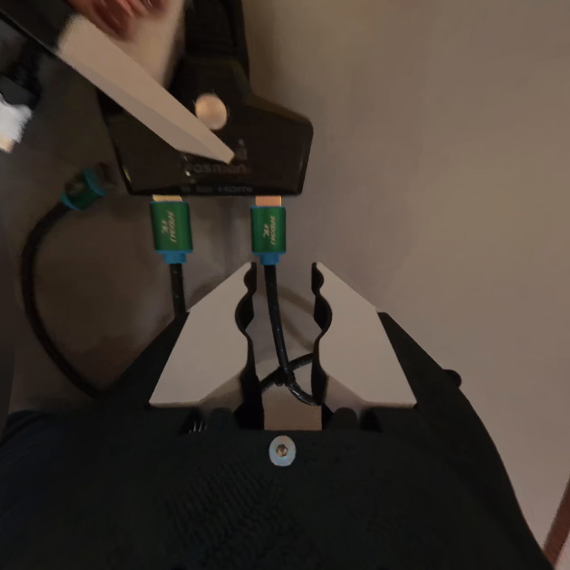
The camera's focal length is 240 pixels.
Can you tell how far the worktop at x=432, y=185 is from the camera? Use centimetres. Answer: It's roughly 17.7 centimetres from the lens.
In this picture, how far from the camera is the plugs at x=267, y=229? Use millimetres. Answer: The plugs at x=267, y=229 sits about 130 millimetres away.
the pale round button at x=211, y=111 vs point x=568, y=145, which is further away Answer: Looks like point x=568, y=145.
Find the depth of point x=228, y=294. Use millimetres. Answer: Maybe 104 millimetres.
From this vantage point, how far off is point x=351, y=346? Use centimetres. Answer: Maybe 8.0 centimetres.
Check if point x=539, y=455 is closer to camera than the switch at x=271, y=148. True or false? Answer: False.
